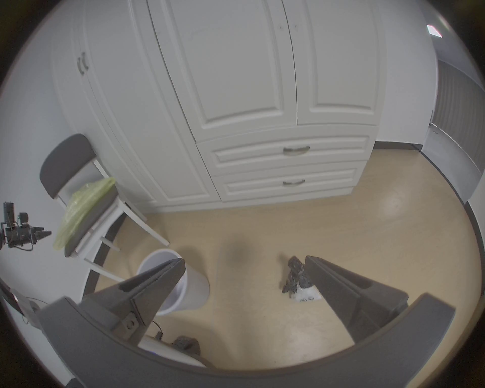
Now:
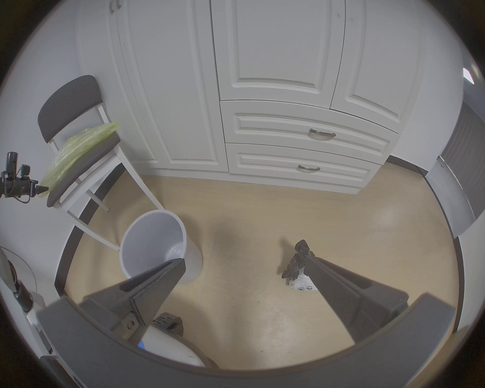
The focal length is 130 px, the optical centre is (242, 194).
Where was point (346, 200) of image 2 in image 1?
[340, 202]
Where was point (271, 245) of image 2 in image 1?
[270, 262]
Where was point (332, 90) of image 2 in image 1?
[294, 106]
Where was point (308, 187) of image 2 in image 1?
[299, 198]
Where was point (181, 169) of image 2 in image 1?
[179, 204]
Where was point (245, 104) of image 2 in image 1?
[218, 141]
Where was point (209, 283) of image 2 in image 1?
[218, 305]
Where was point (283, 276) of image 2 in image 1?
[283, 291]
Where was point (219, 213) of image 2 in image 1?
[219, 240]
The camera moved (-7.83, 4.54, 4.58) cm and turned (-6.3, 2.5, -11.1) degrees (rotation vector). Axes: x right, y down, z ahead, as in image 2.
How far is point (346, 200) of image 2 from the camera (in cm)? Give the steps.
Same point in image 1: (340, 202)
Lens distortion: too large to triangulate
Estimated depth ~ 65.0 cm
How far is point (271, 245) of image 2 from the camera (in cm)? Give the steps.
Same point in image 1: (270, 262)
Lens distortion: too large to triangulate
Estimated depth ~ 52.7 cm
